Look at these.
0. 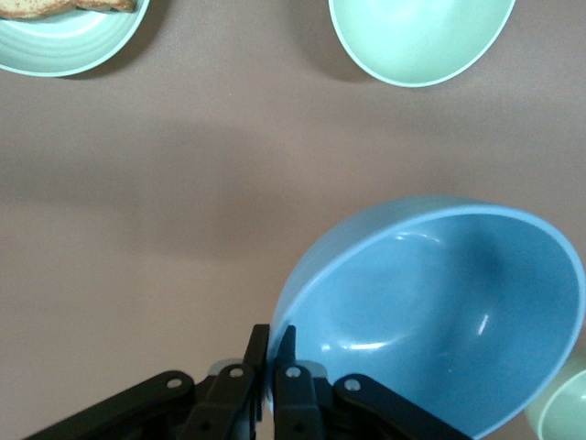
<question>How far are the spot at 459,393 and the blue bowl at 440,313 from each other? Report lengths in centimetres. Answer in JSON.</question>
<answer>{"value_cm": 4.0}</answer>
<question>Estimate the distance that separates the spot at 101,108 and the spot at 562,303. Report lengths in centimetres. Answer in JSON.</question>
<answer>{"value_cm": 36.1}</answer>
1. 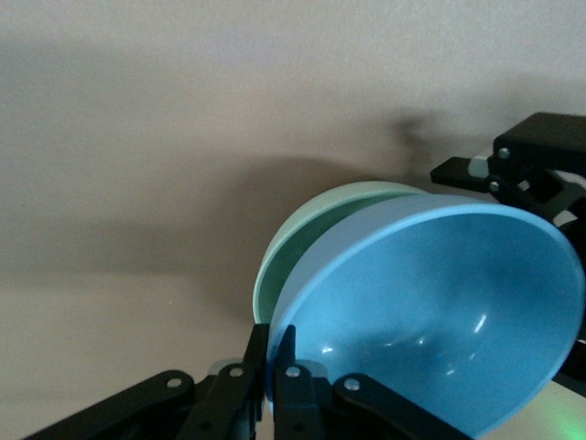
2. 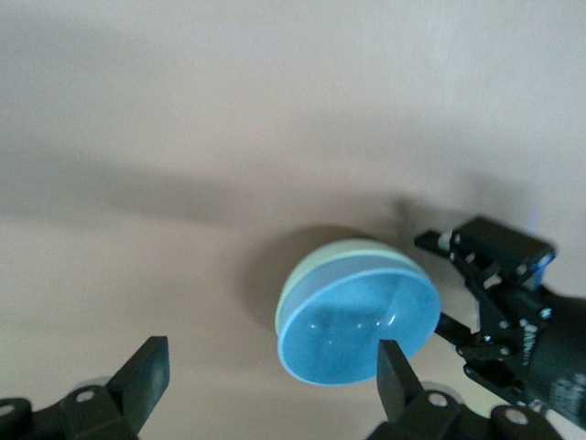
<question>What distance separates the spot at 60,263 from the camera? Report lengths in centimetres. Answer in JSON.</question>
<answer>{"value_cm": 30.6}</answer>
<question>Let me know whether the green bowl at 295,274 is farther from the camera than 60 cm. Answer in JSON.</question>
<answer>{"value": false}</answer>
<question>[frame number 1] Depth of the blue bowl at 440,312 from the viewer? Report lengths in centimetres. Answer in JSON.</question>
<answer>{"value_cm": 18.8}</answer>
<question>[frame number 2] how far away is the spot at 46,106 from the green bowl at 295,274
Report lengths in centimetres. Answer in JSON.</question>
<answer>{"value_cm": 21.6}</answer>
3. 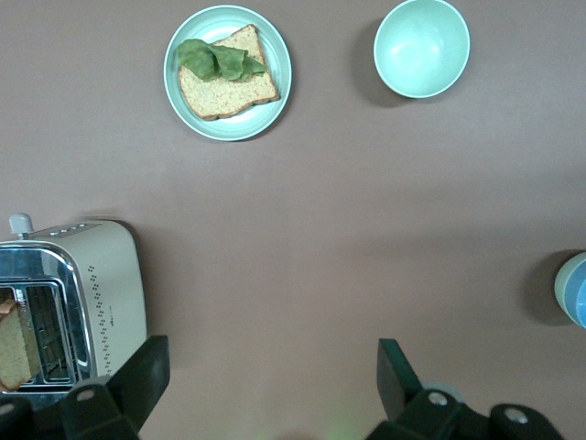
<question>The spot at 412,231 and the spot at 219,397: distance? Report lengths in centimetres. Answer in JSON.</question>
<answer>{"value_cm": 47.7}</answer>
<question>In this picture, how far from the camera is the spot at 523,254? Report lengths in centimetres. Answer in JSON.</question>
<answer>{"value_cm": 60.7}</answer>
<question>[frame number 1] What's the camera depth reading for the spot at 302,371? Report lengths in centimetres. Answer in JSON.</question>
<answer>{"value_cm": 11.9}</answer>
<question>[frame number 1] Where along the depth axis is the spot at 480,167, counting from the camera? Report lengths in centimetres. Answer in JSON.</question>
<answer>{"value_cm": 16.5}</answer>
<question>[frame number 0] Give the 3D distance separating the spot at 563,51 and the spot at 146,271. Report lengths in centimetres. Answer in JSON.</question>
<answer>{"value_cm": 46.4}</answer>
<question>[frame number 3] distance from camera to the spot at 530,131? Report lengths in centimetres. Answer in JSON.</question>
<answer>{"value_cm": 57.0}</answer>
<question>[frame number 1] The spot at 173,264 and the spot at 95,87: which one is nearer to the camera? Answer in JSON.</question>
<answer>{"value": "spot at 95,87"}</answer>
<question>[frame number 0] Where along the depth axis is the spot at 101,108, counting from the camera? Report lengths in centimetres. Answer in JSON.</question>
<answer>{"value_cm": 31.8}</answer>
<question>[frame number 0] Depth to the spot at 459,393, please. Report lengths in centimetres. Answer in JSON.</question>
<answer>{"value_cm": 17.8}</answer>
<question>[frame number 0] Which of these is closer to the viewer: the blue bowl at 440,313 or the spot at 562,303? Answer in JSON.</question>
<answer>{"value": "spot at 562,303"}</answer>
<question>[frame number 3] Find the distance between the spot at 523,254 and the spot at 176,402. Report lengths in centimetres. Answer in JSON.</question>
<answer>{"value_cm": 69.4}</answer>
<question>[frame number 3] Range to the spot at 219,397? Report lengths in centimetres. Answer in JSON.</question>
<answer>{"value_cm": 68.0}</answer>
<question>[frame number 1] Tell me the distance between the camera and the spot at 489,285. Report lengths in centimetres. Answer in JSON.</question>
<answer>{"value_cm": 17.3}</answer>
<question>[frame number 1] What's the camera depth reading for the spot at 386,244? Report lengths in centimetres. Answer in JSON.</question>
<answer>{"value_cm": 17.5}</answer>
